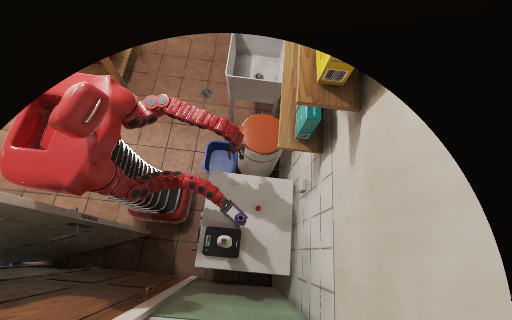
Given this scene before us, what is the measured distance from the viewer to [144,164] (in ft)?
6.038

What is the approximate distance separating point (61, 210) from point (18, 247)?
0.649 m

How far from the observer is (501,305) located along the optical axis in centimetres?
33.9

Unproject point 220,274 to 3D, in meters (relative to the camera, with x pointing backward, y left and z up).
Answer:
(-2.226, 0.318, -1.025)

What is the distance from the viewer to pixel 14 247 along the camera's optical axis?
4.636 ft

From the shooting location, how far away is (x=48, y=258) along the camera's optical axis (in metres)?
2.048

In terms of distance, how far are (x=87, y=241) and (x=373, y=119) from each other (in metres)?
1.995

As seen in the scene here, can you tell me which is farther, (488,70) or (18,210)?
(18,210)

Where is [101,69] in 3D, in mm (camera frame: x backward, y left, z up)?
(-2613, 1624, 951)

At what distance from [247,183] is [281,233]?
38.8 cm

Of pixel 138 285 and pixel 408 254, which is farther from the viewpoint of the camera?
pixel 138 285

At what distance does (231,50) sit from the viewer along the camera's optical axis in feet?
6.943

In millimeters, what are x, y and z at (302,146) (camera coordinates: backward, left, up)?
(-1182, -221, 64)

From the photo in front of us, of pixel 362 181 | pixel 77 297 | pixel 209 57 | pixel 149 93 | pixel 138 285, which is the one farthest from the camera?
pixel 209 57

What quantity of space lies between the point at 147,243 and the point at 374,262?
2127mm

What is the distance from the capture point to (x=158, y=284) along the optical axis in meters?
1.554

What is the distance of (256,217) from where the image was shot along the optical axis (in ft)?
5.219

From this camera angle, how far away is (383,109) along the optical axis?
699 mm

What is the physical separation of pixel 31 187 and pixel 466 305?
4.322ft

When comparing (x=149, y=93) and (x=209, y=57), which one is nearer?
(x=149, y=93)

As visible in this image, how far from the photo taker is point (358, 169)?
809mm

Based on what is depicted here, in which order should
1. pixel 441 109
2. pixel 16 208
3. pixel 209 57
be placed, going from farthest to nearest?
1. pixel 209 57
2. pixel 16 208
3. pixel 441 109

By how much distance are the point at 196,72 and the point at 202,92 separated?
0.960 ft
